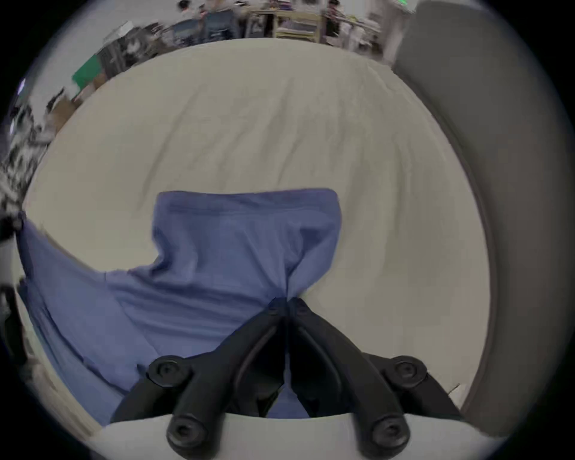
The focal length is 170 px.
Does pixel (x=248, y=246) fall at a range of less than 40 cm from the camera?
Yes.
Determine whether pixel (x=153, y=243) is positioned farther from the camera than pixel (x=317, y=93).
No.
How much distance lies between pixel (x=254, y=256) and pixel (x=250, y=231), point to point?
2.7 cm.
How far away does pixel (x=352, y=145) sit from the point where this was shot?
18.6 cm.
